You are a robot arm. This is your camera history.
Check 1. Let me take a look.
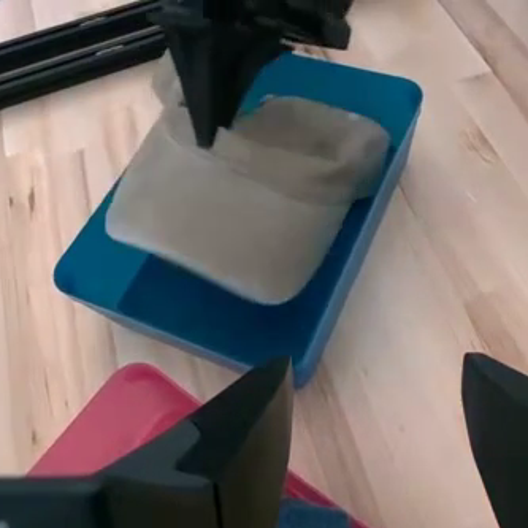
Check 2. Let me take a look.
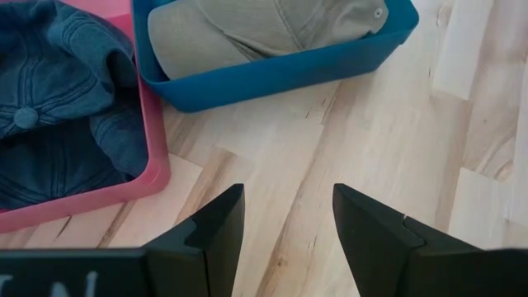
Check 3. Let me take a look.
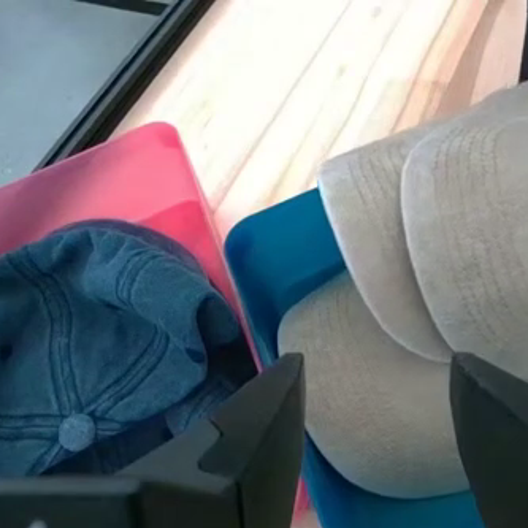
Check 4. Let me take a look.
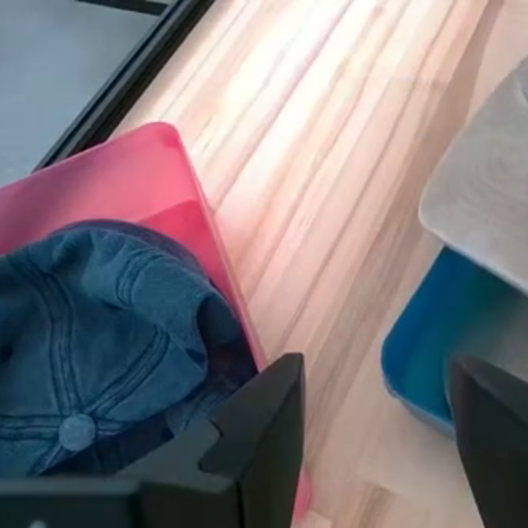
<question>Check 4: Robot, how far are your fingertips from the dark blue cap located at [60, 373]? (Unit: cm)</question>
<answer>21.6</answer>
